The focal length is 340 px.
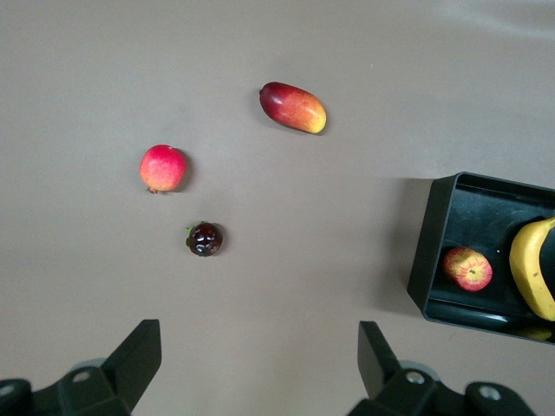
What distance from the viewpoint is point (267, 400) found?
2.164 feet

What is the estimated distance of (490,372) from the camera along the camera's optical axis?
2.119 feet

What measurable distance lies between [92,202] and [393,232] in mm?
567

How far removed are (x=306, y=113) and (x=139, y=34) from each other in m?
0.34

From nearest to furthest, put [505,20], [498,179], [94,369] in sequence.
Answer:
1. [94,369]
2. [498,179]
3. [505,20]

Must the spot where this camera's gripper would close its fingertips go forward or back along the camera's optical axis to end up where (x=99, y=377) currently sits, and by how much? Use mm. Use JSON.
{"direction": "back", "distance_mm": 60}

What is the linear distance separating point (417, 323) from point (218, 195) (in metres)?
0.45

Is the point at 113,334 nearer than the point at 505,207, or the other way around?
the point at 505,207

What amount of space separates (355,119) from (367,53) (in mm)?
117

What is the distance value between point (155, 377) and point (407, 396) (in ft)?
2.27

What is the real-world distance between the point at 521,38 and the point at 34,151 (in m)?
0.91

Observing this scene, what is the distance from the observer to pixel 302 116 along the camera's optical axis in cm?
56.0

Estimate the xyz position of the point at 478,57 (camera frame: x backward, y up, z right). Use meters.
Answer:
(-0.591, 0.274, 0.351)

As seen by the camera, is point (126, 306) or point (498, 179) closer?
point (498, 179)

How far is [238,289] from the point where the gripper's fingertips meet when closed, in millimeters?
488

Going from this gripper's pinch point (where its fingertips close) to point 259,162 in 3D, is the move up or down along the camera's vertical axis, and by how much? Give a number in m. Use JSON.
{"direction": "up", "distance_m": 0.152}

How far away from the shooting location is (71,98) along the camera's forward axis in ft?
2.01

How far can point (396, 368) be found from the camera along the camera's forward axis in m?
0.11

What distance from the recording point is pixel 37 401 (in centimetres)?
10.0

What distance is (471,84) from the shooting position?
595mm

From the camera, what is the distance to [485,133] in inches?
23.75

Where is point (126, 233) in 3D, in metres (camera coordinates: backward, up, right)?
(-0.634, -0.041, -0.292)

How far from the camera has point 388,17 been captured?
0.59 m

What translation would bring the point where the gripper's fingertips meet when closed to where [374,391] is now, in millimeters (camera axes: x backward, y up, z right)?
(73, 13, 36)

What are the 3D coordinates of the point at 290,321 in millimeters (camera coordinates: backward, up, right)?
(-643, -210, 20)

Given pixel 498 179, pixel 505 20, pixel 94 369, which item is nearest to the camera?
pixel 94 369

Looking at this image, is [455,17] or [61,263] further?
[61,263]
